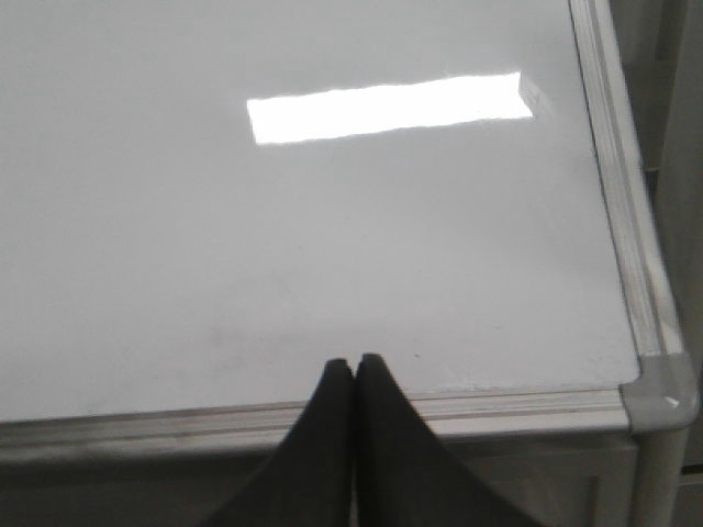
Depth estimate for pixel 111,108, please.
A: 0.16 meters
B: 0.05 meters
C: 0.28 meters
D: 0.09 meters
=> C
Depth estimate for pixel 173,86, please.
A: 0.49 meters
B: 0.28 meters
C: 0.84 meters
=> B
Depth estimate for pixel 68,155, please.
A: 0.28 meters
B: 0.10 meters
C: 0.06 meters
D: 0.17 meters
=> A
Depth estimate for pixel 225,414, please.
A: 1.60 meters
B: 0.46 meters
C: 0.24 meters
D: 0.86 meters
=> C
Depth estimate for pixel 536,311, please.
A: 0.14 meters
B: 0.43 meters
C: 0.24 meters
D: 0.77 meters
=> C
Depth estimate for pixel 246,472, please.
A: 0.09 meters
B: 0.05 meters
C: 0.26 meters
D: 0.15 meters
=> C
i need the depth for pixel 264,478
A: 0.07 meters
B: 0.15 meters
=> A
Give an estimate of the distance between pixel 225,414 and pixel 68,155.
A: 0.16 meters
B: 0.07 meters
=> A
